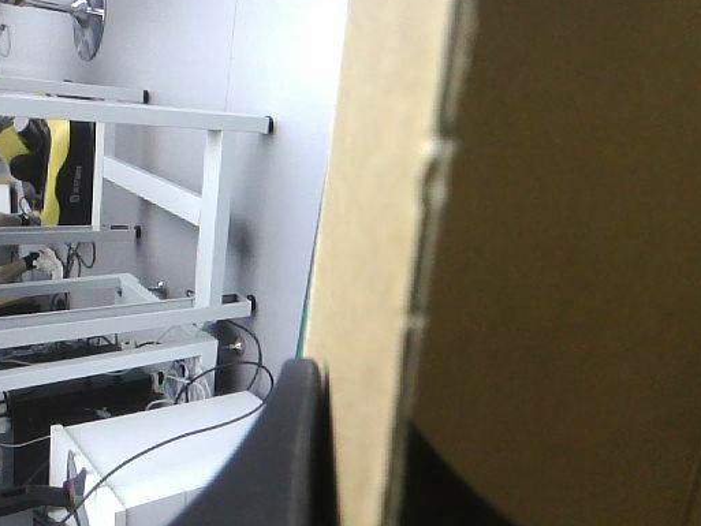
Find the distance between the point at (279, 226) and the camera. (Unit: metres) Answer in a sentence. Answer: The point at (279, 226) appears at a camera distance of 1.81 m.
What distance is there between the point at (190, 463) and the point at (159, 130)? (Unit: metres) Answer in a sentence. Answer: The vector from the point at (190, 463) to the point at (159, 130) has a length of 1.31 m.
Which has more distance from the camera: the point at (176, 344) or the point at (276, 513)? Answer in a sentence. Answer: As for the point at (276, 513) and the point at (176, 344), the farther away is the point at (176, 344).
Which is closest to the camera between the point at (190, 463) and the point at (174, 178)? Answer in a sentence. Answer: Comparing how far the point at (190, 463) and the point at (174, 178) are from the camera, the nearer is the point at (190, 463).
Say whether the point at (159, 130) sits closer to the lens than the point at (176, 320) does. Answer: no
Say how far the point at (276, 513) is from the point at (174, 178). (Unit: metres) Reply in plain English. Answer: Straight-line distance, the point at (276, 513) to the point at (174, 178): 2.32 m.
